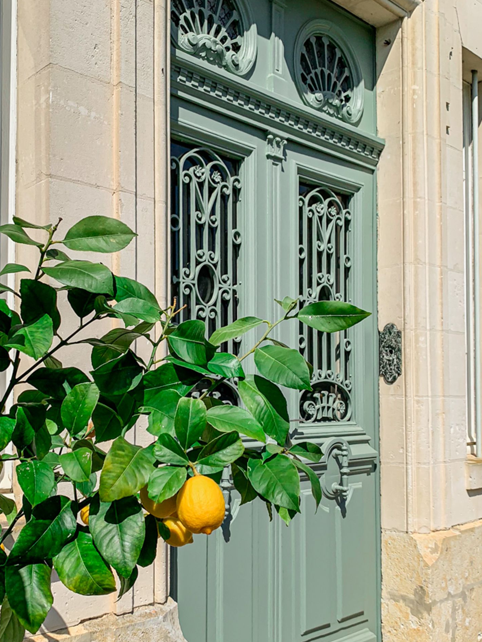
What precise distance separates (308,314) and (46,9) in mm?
2158

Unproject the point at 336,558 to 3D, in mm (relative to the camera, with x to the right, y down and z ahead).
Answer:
(537, 1337, 4393)

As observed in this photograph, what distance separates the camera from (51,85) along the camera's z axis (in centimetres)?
286

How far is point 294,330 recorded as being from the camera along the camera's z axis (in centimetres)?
418

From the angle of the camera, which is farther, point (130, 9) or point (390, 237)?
point (390, 237)

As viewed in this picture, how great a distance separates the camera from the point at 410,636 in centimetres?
449

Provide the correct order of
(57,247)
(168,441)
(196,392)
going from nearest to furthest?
(168,441) < (57,247) < (196,392)

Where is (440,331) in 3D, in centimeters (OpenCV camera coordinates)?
(120, 6, 476)

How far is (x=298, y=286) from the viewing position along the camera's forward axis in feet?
14.1

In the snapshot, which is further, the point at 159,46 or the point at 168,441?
the point at 159,46

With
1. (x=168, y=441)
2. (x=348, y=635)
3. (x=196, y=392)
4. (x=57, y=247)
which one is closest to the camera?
(x=168, y=441)

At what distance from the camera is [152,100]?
3159mm

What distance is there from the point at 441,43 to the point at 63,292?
3.25 meters

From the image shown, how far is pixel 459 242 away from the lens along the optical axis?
506cm

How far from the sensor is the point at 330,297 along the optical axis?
4.49 metres

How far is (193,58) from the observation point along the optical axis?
147 inches

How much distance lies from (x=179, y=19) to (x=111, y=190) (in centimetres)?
118

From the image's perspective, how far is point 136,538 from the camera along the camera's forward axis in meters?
1.17

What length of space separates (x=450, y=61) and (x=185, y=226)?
2.40m

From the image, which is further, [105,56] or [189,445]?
[105,56]

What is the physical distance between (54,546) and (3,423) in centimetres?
23

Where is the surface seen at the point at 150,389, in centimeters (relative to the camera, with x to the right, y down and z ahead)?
(-15, 11, 126)

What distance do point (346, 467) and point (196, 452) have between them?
11.1 ft
